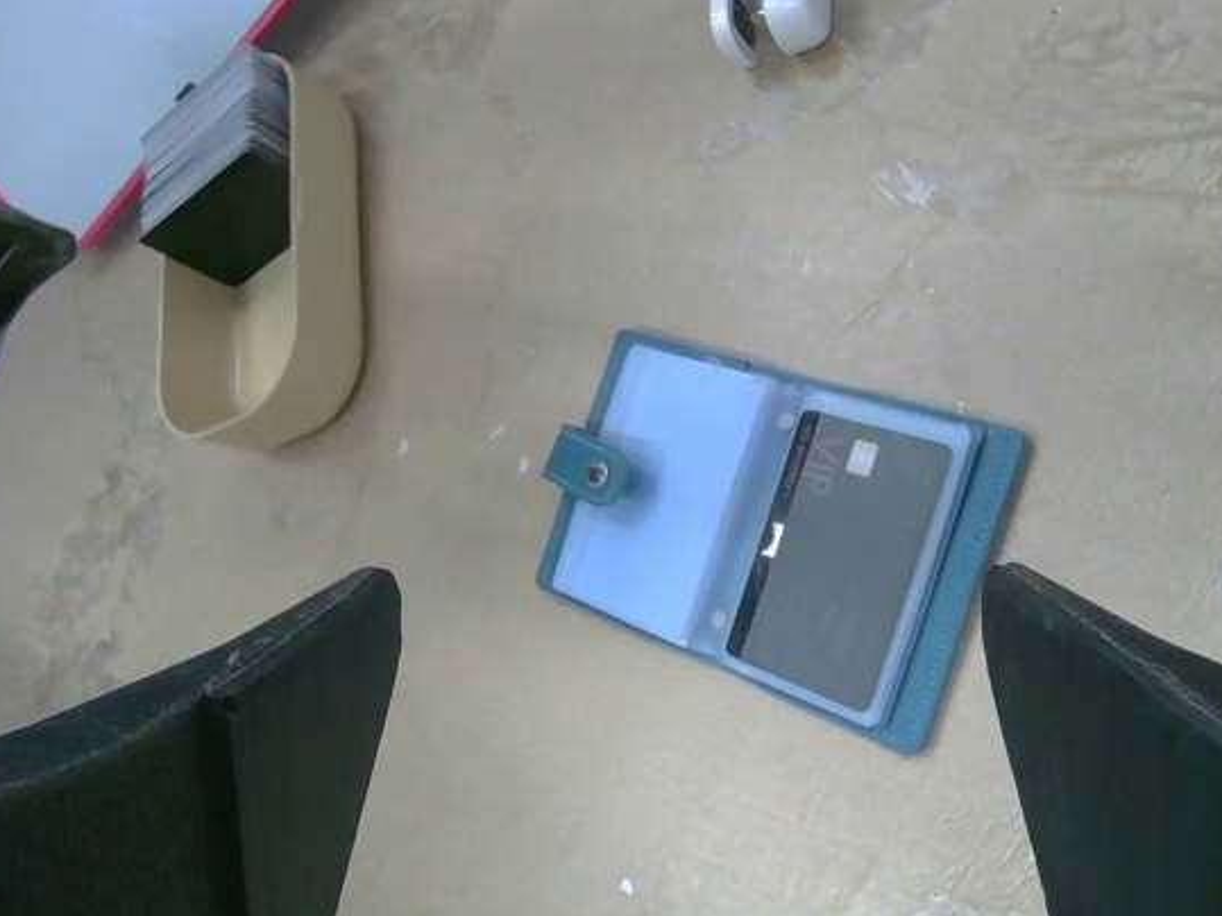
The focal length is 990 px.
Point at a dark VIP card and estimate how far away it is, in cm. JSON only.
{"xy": [862, 477], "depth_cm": 31.2}
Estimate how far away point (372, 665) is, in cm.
13.6
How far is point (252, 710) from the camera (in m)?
0.10
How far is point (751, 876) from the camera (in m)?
0.32
